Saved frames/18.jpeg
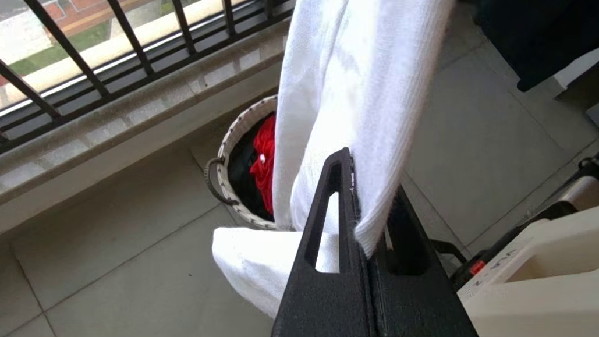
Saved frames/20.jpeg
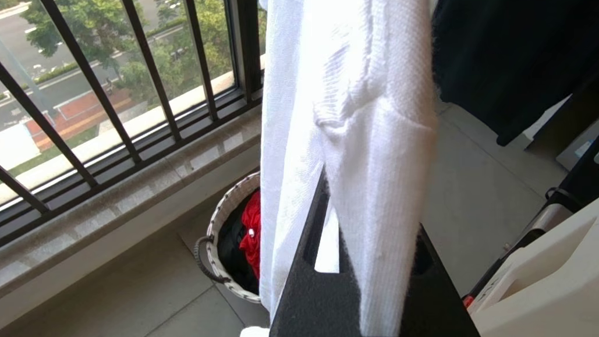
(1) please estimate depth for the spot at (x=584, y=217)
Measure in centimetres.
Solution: 29.7
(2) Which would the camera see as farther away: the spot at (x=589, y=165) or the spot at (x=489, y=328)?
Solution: spot at (x=589, y=165)
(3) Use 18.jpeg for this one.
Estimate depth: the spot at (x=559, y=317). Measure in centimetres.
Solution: 21.8
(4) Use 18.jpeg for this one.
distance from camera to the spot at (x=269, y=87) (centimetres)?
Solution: 141.3
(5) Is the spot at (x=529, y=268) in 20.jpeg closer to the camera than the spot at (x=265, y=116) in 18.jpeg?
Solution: Yes
